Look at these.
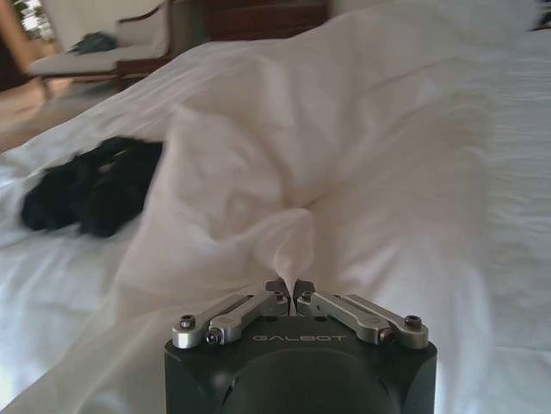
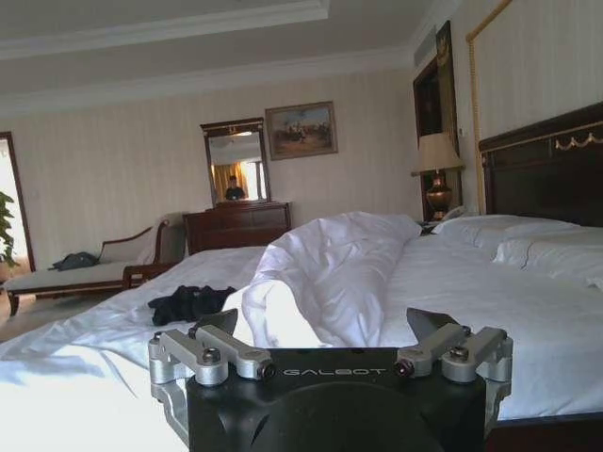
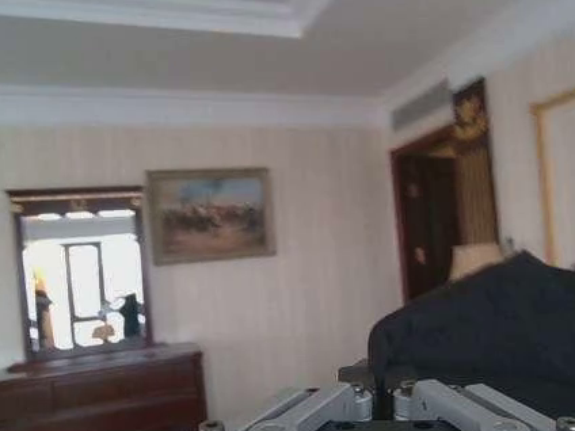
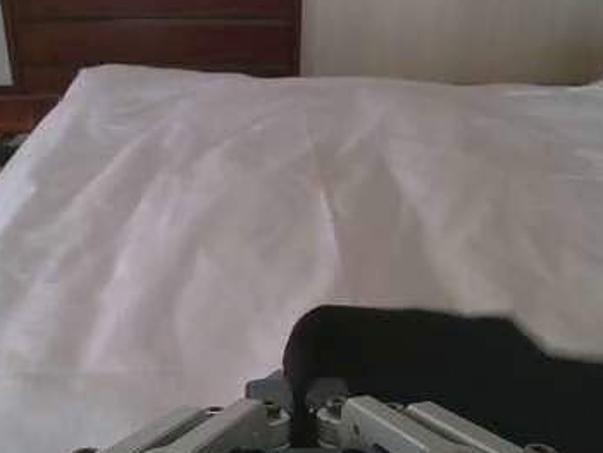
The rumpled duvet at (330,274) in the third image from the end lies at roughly one hundred fourteen centimetres from the camera.
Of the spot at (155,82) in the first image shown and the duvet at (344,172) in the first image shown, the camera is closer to the duvet at (344,172) in the first image shown.
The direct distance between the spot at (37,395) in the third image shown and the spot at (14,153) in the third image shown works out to one hundred thirty-eight centimetres.
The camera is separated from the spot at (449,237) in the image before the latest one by three hundred sixty-nine centimetres.
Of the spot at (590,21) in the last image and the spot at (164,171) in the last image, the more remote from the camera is the spot at (590,21) in the last image.
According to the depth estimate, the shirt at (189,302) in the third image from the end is one hundred nine centimetres from the camera.
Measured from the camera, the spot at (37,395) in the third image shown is two hundred seventy centimetres away.
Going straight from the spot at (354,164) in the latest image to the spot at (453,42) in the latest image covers two hundred fifty centimetres.
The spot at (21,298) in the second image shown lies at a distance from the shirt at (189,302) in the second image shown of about four hundred seventy-two centimetres.
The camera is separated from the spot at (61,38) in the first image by three hundred eighty-nine centimetres.
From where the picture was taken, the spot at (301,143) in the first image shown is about thirty-seven centimetres away.
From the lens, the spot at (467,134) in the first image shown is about forty-nine centimetres away.
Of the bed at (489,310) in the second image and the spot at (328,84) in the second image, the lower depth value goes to the bed at (489,310) in the second image.
